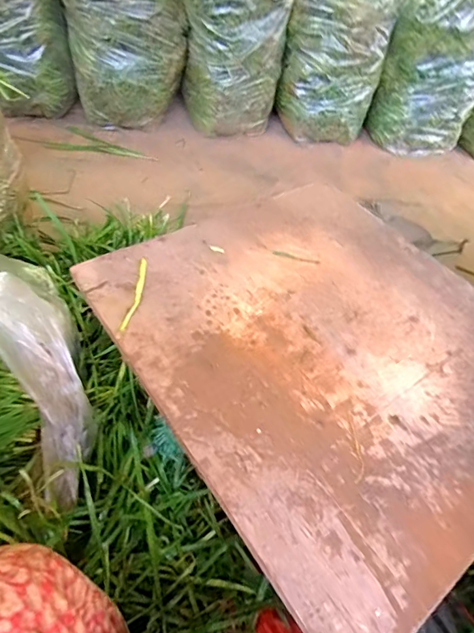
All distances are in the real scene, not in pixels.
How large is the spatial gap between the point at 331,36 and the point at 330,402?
123.1 centimetres

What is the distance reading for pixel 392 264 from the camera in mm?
577

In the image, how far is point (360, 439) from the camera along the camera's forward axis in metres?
0.411

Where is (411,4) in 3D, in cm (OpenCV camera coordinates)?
(50.2, -90.1, 120.8)

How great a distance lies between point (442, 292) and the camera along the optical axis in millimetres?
555

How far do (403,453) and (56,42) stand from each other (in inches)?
54.52

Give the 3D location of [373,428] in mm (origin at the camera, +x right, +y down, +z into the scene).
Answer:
(124, 101, 421)

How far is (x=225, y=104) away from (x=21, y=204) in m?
0.792

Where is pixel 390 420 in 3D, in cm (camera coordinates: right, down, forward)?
(14.3, 9.5, 43.0)

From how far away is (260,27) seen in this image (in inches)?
45.96

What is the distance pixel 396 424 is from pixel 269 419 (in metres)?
0.121

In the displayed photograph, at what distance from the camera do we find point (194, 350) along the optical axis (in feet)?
1.447

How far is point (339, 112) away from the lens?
53.84 inches

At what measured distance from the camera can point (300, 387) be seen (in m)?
0.437

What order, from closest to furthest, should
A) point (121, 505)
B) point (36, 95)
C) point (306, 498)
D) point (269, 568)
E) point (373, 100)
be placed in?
point (269, 568) → point (306, 498) → point (121, 505) → point (36, 95) → point (373, 100)

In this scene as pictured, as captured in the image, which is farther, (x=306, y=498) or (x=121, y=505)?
(x=121, y=505)

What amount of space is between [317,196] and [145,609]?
1.926 feet

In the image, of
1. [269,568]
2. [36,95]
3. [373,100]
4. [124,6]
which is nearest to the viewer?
[269,568]

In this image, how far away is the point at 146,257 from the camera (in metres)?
0.509

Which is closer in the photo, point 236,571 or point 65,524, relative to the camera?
point 65,524

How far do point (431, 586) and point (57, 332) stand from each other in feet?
1.476

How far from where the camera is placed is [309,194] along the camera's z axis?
661 mm

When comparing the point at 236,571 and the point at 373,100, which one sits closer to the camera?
the point at 236,571
